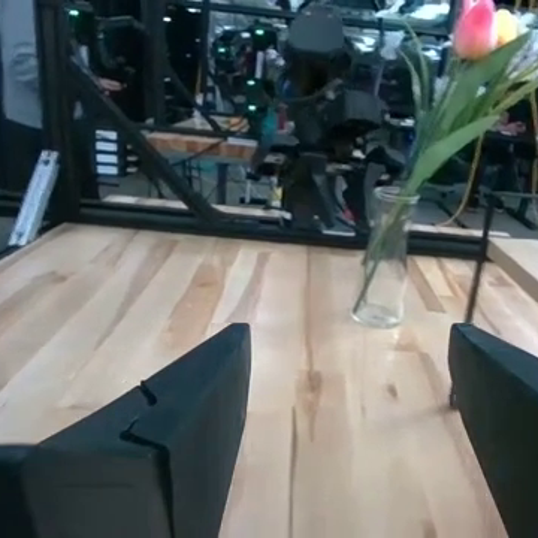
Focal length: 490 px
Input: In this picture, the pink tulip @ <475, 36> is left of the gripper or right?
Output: right
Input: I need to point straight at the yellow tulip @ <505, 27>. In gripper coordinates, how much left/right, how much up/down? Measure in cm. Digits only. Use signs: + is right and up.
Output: [13.7, 9.6]
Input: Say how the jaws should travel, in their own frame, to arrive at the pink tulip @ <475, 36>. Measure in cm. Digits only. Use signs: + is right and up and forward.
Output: [11.3, 9.0, 32.1]
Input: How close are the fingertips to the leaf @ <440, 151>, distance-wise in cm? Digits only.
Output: 37.1
